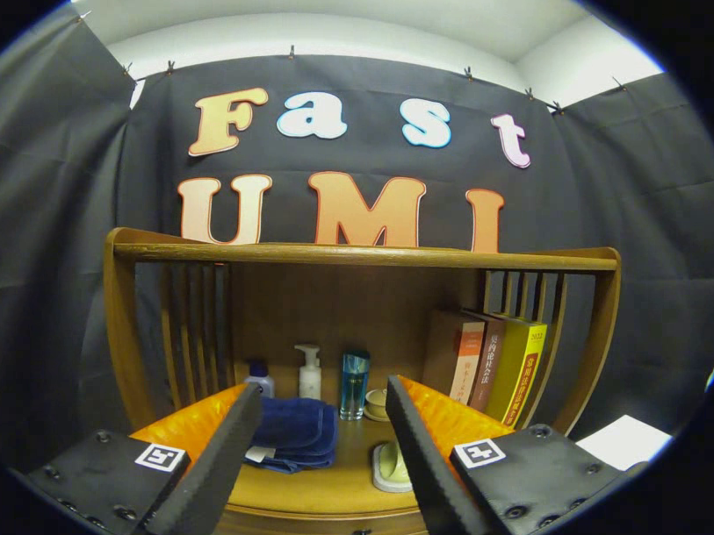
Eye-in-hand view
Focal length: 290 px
Along the viewing direction, how far away is the folded blue towel at <295, 432> (centimeters)?
Answer: 37.2
How far back from the lens is the point at <414, 360> (centimeters)?
Answer: 59.3
How far is the point at <280, 119> from where the picture was taken (centimeters)?
Answer: 82.0
The point at <280, 119> and the folded blue towel at <295, 432>: distance (centimeters)?
Answer: 99.0
What is the depth value of the point at <317, 452> (centimeters)?
Answer: 34.6
Let me know how far beyond the point at <111, 258> the point at <183, 337> sits along the viewing direction. Use centimeters.
Answer: 13.5
Work out which of the point at <323, 256> and the point at <412, 148> is closer to the camera.
Answer: point at <323, 256>
